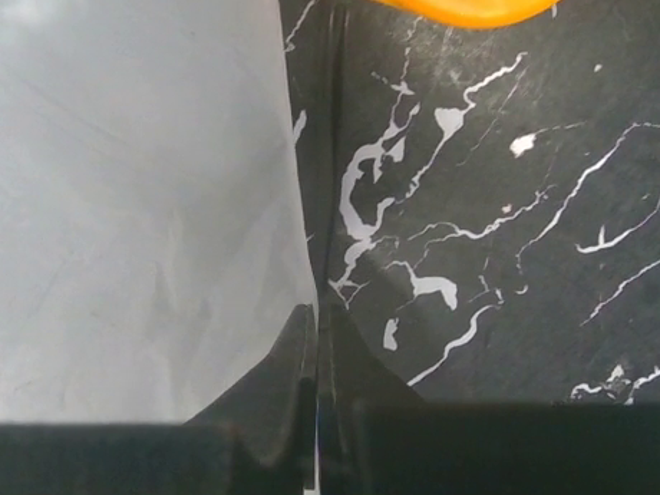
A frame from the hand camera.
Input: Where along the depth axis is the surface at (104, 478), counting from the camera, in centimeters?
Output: 3.2 centimeters
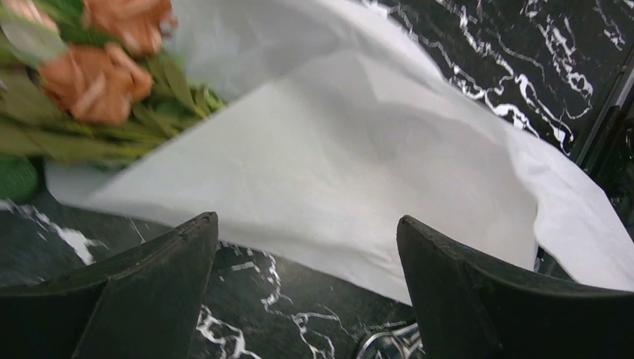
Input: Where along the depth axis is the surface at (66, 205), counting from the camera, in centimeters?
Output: 22.6 centimeters
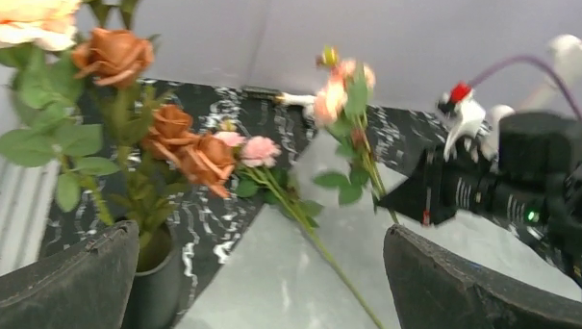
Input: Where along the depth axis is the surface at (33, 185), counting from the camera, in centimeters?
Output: 60.3 centimeters
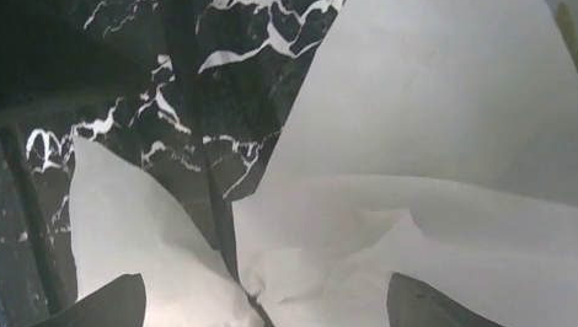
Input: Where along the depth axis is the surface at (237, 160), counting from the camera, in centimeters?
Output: 25.7 centimeters
